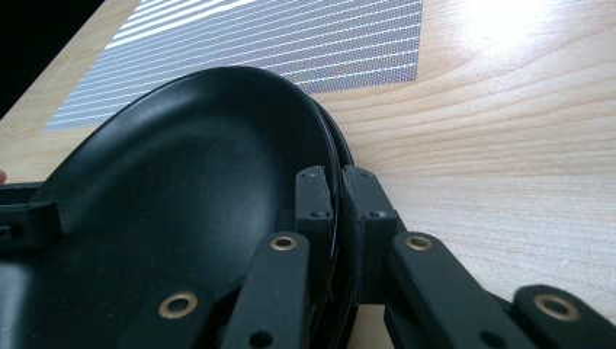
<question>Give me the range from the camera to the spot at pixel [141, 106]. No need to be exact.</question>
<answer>Roughly 21 centimeters</answer>
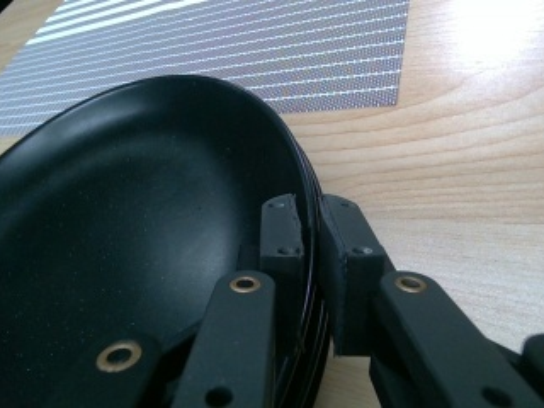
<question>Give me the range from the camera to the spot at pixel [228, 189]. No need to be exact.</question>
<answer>Roughly 17 centimeters</answer>
